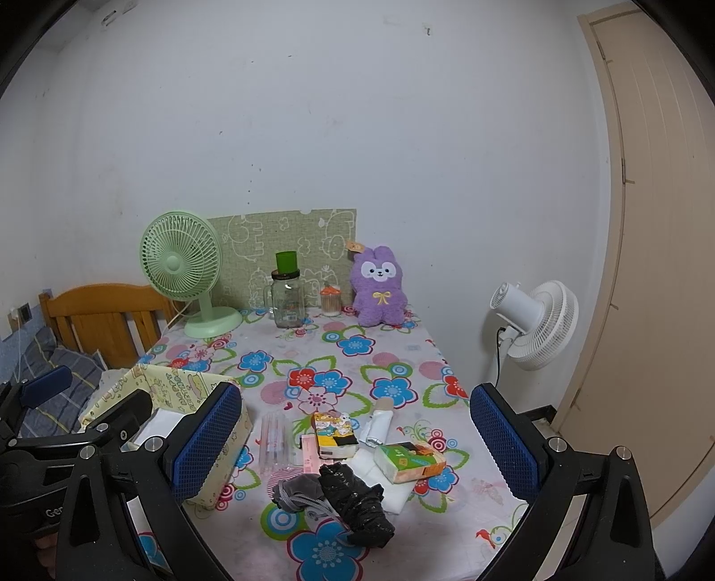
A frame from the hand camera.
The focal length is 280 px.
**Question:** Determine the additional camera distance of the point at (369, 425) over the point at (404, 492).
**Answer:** approx. 11.6 centimetres

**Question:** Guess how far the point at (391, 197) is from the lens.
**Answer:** approx. 71.7 centimetres

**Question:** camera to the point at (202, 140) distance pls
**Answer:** approx. 59.8 centimetres

